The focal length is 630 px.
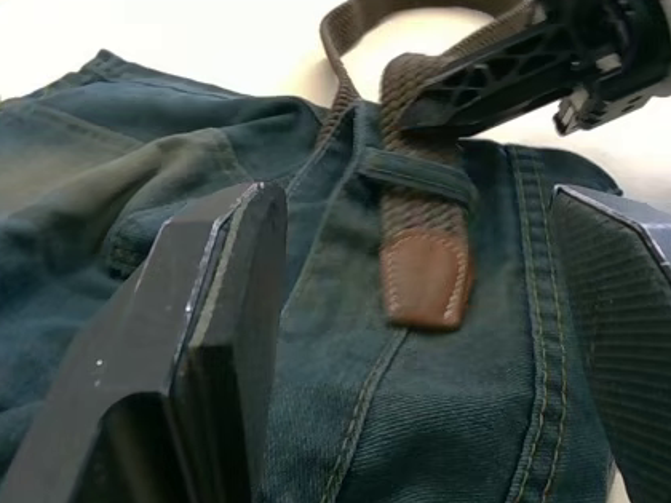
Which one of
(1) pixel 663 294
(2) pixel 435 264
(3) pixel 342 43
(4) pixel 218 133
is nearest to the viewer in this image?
(1) pixel 663 294

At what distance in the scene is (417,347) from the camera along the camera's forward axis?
20.1 centimetres

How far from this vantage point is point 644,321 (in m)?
0.07

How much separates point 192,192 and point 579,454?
188 millimetres

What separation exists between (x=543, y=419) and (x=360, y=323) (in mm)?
65

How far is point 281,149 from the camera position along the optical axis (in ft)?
1.03

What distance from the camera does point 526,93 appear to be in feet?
0.83

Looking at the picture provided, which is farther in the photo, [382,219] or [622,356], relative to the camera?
[382,219]

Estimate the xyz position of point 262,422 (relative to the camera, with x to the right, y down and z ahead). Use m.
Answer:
(-0.008, 0.019, 0.073)

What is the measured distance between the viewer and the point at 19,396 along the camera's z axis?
0.660 ft

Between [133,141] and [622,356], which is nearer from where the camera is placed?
[622,356]

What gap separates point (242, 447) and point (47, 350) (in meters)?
0.17

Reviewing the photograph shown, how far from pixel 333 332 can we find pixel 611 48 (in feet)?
0.49

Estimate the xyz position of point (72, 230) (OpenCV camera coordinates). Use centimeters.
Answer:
(-10.4, -0.9, 25.4)

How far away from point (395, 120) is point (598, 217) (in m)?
0.20

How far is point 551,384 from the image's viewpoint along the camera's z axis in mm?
190

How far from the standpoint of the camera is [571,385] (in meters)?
0.19

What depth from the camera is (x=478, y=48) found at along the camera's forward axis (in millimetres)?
251

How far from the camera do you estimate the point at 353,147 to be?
0.27 metres

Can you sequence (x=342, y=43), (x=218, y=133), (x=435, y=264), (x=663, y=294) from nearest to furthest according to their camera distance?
1. (x=663, y=294)
2. (x=435, y=264)
3. (x=218, y=133)
4. (x=342, y=43)

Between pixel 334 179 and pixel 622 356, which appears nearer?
pixel 622 356

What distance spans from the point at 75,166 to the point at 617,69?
0.830ft

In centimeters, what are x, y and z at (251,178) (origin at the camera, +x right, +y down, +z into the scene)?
(-3.9, -3.5, 29.4)
